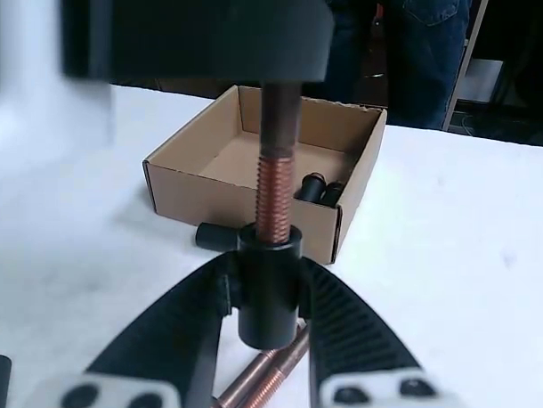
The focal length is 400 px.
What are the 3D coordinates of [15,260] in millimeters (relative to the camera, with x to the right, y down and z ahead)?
(-179, 40, 285)

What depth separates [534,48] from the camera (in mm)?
1560

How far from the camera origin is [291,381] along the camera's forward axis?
21.8 cm

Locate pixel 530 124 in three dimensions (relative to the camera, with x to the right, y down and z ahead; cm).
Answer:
(112.6, -34.6, 172.7)

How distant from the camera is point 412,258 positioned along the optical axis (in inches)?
11.29

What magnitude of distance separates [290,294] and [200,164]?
0.852 feet

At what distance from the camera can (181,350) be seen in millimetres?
89

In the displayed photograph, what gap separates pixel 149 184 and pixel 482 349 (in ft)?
0.817

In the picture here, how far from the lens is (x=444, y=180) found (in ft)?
1.188

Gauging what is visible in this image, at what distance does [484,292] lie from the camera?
26.3 centimetres

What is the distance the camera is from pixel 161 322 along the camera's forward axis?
99 mm

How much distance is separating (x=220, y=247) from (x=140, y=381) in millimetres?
213

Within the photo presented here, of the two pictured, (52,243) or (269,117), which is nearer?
(269,117)

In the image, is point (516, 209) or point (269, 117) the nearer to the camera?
point (269, 117)

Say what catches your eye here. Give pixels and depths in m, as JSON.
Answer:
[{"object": "black cylindrical sleeve", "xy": [269, 300], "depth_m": 0.127}, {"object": "spare black sleeve", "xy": [215, 236], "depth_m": 0.293}, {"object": "open brown cardboard box", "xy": [247, 202], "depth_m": 0.288}]

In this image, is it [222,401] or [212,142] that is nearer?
[222,401]

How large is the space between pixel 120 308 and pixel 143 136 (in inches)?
8.77

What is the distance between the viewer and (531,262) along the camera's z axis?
283 millimetres
